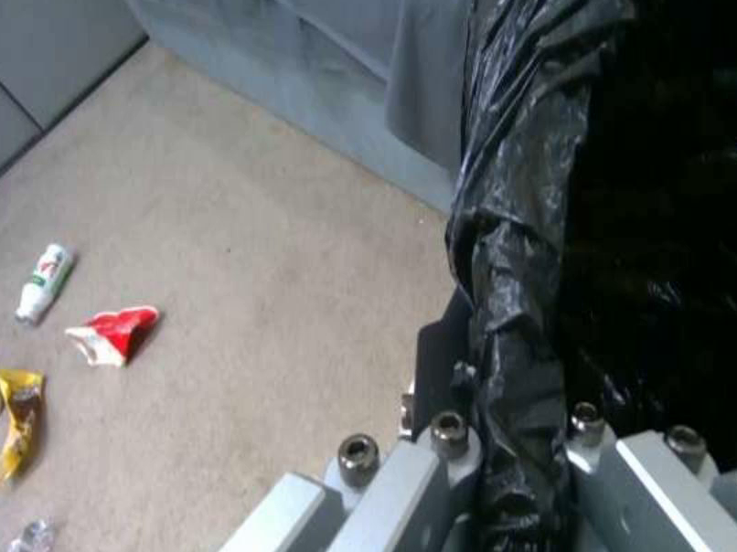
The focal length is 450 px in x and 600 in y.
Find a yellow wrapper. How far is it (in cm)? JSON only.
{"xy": [21, 385], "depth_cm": 78.7}
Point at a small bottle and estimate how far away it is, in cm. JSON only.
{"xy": [54, 264], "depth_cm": 92.2}
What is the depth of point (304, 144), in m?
0.875
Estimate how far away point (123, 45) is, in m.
1.401
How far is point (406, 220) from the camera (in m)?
0.687
